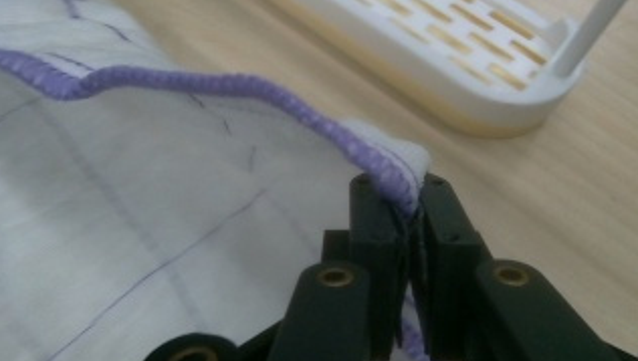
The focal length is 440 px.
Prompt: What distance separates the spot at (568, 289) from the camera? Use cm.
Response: 15 cm

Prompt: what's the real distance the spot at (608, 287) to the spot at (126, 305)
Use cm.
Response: 17 cm

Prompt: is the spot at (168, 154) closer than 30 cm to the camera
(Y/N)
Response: Y

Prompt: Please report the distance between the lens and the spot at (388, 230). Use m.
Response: 0.08 m

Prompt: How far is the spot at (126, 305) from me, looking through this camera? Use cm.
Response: 15 cm

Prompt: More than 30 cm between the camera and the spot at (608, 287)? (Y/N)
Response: N

